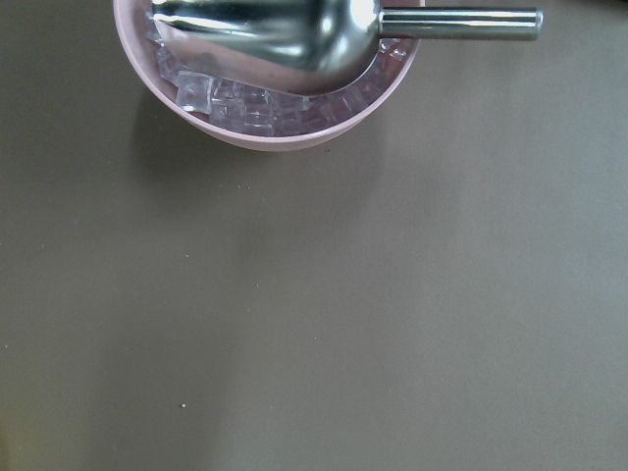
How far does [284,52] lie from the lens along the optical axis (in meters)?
0.29

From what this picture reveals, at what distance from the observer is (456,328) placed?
360 mm

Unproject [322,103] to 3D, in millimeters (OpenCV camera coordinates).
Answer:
(5, -90, 314)

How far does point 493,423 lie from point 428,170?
0.21m

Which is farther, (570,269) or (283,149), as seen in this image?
(570,269)

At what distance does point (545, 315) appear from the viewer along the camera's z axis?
366 mm

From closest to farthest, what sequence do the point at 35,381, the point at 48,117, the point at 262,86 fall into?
the point at 262,86
the point at 35,381
the point at 48,117

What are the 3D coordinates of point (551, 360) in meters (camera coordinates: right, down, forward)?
(0.188, 0.101, 0.361)

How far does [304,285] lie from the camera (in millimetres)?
358

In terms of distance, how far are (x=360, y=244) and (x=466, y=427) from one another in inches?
6.37

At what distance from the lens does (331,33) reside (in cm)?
27.8

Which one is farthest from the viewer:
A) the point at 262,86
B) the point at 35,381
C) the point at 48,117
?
the point at 48,117

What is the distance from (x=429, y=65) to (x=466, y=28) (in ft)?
0.40

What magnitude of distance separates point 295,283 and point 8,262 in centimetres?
22.1

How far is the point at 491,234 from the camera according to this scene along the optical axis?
374mm

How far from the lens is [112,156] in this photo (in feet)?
1.20

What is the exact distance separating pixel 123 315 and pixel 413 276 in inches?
8.98

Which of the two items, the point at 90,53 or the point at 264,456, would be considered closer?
the point at 264,456

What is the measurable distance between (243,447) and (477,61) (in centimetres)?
37.2

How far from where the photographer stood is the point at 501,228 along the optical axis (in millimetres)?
376

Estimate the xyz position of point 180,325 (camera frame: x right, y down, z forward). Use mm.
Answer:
(-104, 70, 348)

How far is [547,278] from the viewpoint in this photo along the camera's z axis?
37.1cm

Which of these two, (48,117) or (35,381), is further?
(48,117)
